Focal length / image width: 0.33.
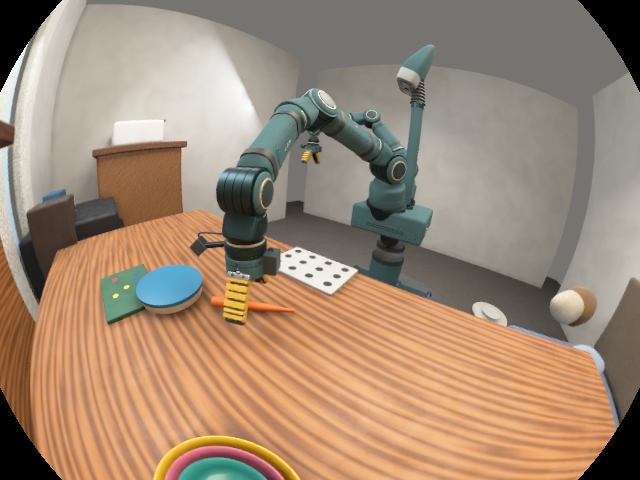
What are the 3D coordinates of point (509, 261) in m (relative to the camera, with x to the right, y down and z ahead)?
(2.885, 0.327, 2.313)

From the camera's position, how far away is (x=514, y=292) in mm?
1922

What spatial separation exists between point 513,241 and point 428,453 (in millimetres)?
3444

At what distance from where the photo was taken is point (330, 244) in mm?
2858

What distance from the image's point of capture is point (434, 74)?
2.209 meters

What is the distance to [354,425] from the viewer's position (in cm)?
19.8

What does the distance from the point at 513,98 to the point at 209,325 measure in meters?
3.926

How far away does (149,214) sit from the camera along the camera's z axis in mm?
1231

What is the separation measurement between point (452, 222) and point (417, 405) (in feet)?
10.436

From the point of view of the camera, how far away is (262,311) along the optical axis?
1.305 feet

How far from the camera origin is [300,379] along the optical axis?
0.869ft

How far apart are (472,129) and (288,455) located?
11.591 ft

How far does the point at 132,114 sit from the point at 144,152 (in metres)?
0.917

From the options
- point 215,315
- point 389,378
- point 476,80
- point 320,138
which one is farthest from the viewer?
point 320,138

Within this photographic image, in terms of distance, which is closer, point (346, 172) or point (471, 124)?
point (471, 124)

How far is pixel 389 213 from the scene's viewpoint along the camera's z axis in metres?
0.754

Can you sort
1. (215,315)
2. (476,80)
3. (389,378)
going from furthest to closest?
1. (476,80)
2. (215,315)
3. (389,378)

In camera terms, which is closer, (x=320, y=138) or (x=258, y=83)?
(x=258, y=83)

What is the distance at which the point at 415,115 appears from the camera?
728mm

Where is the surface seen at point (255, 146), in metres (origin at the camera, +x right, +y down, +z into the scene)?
(-0.100, -0.145, 0.298)

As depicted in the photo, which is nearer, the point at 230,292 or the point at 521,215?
the point at 230,292

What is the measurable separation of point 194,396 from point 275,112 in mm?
502

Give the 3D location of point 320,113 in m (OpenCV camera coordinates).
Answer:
(0.001, -0.298, 0.440)
